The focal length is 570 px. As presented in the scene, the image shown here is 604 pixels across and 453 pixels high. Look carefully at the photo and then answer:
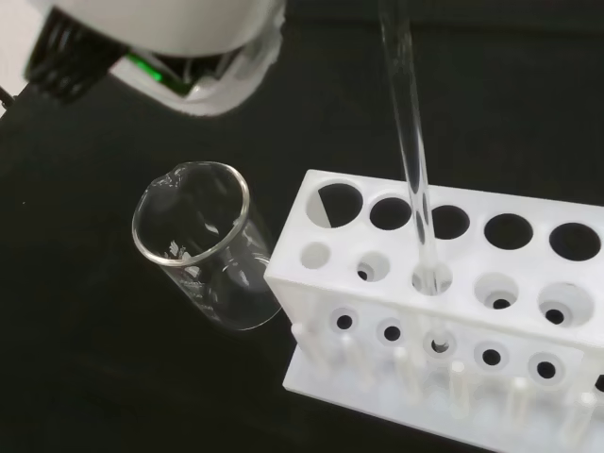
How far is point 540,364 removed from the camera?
12.52 inches

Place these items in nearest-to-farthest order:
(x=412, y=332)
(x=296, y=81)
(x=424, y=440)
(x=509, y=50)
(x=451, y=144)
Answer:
(x=412, y=332) < (x=424, y=440) < (x=451, y=144) < (x=509, y=50) < (x=296, y=81)

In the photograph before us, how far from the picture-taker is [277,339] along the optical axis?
36.7 cm

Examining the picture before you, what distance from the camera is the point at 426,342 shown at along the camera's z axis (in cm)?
33.7

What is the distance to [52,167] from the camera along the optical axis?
0.509 m

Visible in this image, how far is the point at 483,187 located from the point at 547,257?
14.4 centimetres

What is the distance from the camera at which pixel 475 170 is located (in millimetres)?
405

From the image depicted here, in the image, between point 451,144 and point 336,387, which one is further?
point 451,144

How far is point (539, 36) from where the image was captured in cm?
46.3

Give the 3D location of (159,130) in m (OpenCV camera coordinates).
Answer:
(-0.127, -0.084, 0.504)

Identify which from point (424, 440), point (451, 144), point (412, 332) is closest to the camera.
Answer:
point (412, 332)

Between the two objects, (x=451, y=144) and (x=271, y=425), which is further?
(x=451, y=144)

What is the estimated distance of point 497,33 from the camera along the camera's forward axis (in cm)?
47.6

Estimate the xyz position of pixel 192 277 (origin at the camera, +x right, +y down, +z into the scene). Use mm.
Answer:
(-61, 27, 312)

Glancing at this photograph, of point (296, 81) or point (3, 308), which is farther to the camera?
point (296, 81)

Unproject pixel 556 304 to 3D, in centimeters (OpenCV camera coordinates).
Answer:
(14.3, 4.4, 33.2)

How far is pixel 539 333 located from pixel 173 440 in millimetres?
221

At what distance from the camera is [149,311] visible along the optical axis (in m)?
0.401

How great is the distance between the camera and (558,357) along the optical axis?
12.46 inches

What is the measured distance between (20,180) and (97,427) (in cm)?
25.3

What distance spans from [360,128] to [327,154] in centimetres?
3.3

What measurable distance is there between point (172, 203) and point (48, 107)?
0.971 feet

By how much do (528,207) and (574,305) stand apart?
0.286ft
